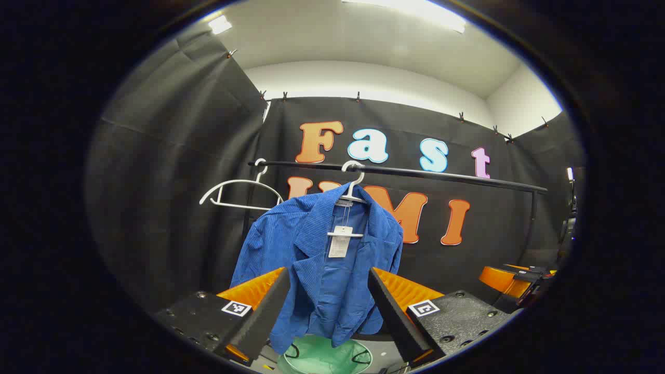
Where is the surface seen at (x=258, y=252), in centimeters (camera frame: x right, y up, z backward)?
(-14.6, -14.3, -28.5)

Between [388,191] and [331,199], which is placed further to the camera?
[388,191]

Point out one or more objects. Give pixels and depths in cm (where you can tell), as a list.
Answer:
- round green hamper (324, 356)
- black rail (441, 175): 30.4 cm
- white hanger (355, 183)
- blue corduroy jacket (322, 259): 31.3 cm

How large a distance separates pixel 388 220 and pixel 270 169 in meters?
0.82

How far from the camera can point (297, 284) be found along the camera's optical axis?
0.31 metres

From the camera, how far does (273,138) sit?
101.9 cm

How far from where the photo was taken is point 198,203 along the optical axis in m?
0.57

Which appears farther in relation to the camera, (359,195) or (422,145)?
(422,145)

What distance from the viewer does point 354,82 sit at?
1075mm

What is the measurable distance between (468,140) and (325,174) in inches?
39.25

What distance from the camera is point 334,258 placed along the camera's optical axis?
379mm

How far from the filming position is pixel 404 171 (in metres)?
0.33

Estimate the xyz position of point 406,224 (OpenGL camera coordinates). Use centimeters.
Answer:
(39.3, -21.3, -80.3)

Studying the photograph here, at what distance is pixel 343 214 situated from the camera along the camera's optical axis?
37.7cm

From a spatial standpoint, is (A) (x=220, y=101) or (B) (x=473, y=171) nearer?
(A) (x=220, y=101)

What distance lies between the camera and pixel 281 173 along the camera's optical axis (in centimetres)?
97.0

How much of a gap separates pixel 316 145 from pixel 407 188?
0.58 metres

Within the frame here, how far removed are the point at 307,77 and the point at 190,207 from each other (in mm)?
1400
